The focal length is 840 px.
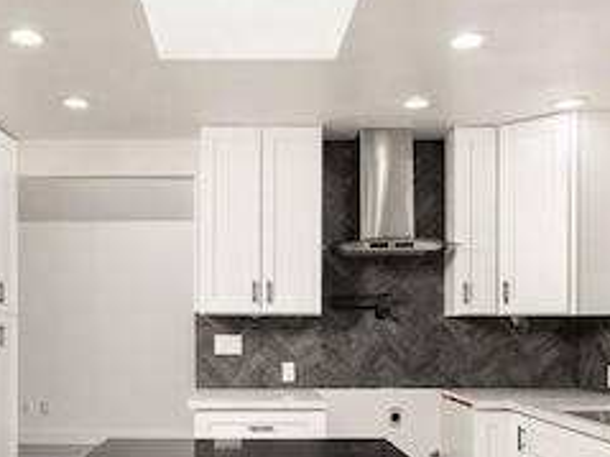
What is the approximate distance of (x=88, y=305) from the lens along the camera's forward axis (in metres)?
9.25

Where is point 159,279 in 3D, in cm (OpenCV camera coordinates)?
(-165, 59, 937)

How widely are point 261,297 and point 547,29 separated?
2.08 metres

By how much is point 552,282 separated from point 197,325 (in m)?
2.02

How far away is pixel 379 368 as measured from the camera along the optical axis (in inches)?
199

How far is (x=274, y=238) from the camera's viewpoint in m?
4.73

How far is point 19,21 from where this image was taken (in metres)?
3.11

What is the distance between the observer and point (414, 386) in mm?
5041

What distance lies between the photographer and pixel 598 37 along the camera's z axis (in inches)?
134

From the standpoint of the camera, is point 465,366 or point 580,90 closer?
point 580,90

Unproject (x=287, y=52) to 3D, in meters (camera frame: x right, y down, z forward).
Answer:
(-0.09, -0.70, 3.60)

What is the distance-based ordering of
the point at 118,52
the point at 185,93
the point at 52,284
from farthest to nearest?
the point at 52,284
the point at 185,93
the point at 118,52

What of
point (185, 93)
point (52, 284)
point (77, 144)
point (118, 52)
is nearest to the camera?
point (118, 52)

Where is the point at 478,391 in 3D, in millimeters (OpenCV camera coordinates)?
(981, 944, 4816)

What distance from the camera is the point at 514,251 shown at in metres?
4.65

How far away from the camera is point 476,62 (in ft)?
12.1

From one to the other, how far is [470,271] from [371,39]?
1.84m

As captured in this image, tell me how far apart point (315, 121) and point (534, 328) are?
1804 mm

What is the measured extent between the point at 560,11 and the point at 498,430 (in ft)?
6.83

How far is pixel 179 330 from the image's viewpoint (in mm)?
9272

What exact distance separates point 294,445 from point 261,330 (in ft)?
8.12

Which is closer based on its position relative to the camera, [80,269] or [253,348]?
[253,348]
